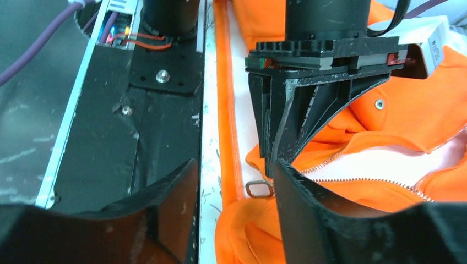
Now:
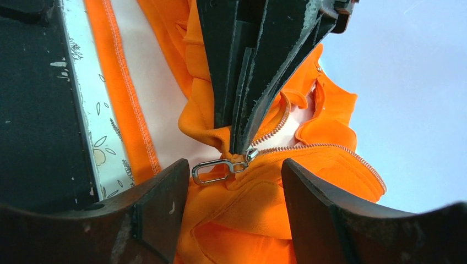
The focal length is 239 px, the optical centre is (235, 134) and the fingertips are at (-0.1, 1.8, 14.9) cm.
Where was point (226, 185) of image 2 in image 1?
[267, 198]
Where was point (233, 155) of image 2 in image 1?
[268, 178]
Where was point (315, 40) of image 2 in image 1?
[350, 96]
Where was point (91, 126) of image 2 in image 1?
[204, 153]
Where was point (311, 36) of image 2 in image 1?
[345, 94]
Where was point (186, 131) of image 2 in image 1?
[247, 158]
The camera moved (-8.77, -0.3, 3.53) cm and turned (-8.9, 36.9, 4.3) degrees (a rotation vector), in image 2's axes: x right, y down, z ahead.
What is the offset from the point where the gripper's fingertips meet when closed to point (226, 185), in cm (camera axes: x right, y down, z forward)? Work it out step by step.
Match in image 1: (267, 198)
Lens distortion: small
Without the rotation = (267, 198) rotated by (8.9, -36.9, -4.3) degrees = (107, 167)
Shift in x = 107 - 226 = -119 px
Pixels from centre = 107 - 235 = -128 px
Depth = (focal length * move right - pixels from centre * move ahead) / shift = (239 * (-8.77) - (-128) * 3.53) / (-119) = (-2096.03 - (-451.84)) / (-119) = -1644.19 / (-119) = 13.8 cm
Right of the camera = (x - centre x) * depth / focal length = (226 - 235) * 13.8 / 239 = -0.5 cm
Down from the camera = (y - centre y) * depth / focal length = (185 - 134) * 13.8 / 239 = 2.9 cm
From the fingertips = (right, down, depth) - fingertips = (-0.5, 2.9, 13.8) - (-0.1, 1.8, 14.9) = (-0.4, 1.1, -1.1) cm
Would closing now pinch that exact spot? yes
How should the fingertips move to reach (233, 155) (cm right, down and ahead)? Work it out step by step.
Match in image 1: (268, 178)
Lens distortion: small
Without the rotation = (268, 178) rotated by (8.9, -36.9, -4.3) degrees = (105, 146)
Shift in x = 105 - 233 = -128 px
Pixels from centre = 105 - 235 = -130 px
Depth = (focal length * move right - pixels from centre * move ahead) / shift = (239 * (-8.77) - (-130) * 3.53) / (-128) = (-2096.03 - (-458.9)) / (-128) = -1637.13 / (-128) = 12.8 cm
Right of the camera = (x - centre x) * depth / focal length = (233 - 235) * 12.8 / 239 = -0.1 cm
Down from the camera = (y - centre y) * depth / focal length = (155 - 134) * 12.8 / 239 = 1.1 cm
From the fingertips = (right, down, depth) - fingertips = (-0.1, 1.1, 12.8) - (-0.1, 1.8, 14.9) = (0.0, -0.7, -2.1) cm
Would closing now pinch that exact spot? no
